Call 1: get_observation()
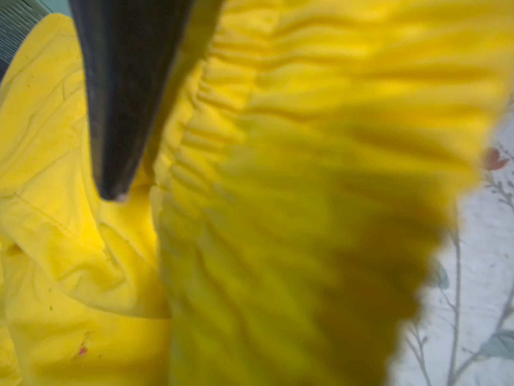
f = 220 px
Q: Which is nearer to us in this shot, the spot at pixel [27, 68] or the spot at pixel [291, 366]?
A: the spot at pixel [291, 366]
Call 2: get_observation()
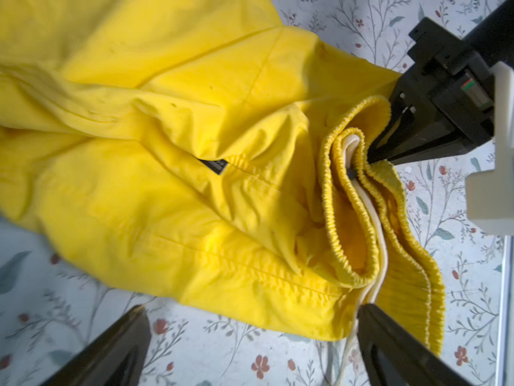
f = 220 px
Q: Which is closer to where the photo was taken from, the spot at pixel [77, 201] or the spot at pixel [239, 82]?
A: the spot at pixel [77, 201]
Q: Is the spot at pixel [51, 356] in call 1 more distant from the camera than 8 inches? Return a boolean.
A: false
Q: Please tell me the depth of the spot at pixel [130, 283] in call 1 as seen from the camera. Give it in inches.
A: around 4.8 inches
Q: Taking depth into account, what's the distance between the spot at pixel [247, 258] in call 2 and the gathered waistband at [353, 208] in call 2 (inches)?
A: around 3.6 inches
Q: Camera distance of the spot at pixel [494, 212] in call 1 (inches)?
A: around 4.0 inches
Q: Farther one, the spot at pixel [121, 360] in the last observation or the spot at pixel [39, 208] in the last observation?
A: the spot at pixel [39, 208] in the last observation
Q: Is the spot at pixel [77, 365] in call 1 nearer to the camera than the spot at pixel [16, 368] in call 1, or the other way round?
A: the spot at pixel [77, 365] in call 1
